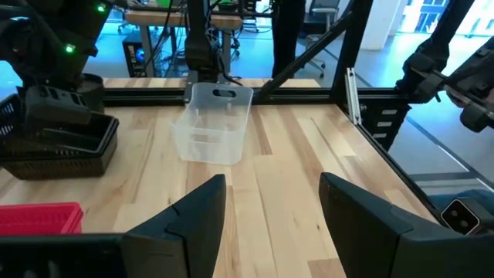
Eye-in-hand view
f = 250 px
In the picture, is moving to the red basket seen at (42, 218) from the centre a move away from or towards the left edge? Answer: Towards
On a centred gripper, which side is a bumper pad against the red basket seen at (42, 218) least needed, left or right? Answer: Right
